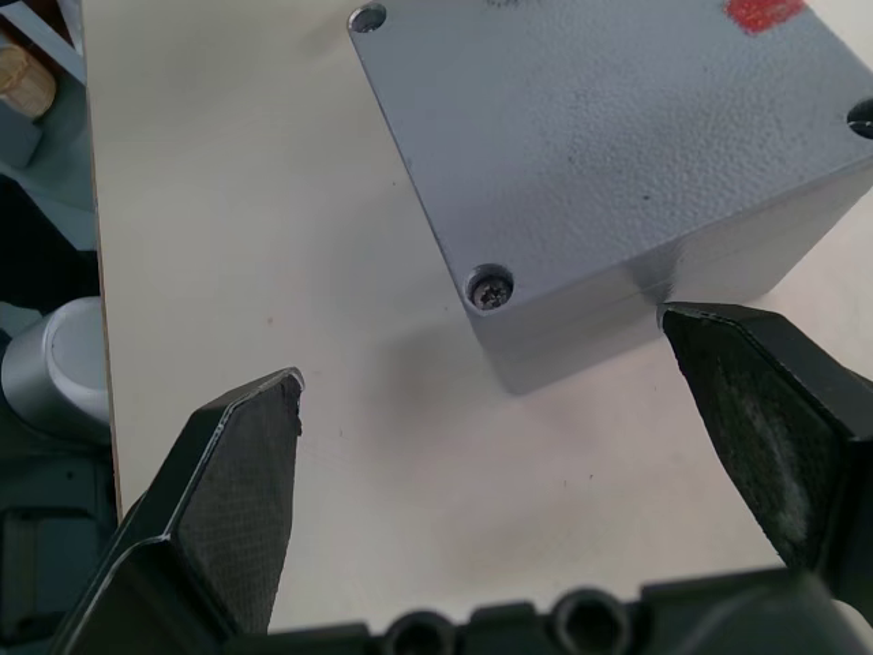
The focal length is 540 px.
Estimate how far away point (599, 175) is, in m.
0.084
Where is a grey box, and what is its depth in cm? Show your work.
Position in the image: (632, 156)
Endpoints: (424, 207), (835, 38)
Span in the image = √((835 − 424)² + (207 − 38)²) = 444 px
True span ≈ 7.1 cm
Distance = focal length × true span ÷ span in the image = 540 × 7.1 ÷ 444 = 8.6 cm
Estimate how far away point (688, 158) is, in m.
0.082
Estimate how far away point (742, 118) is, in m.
0.083
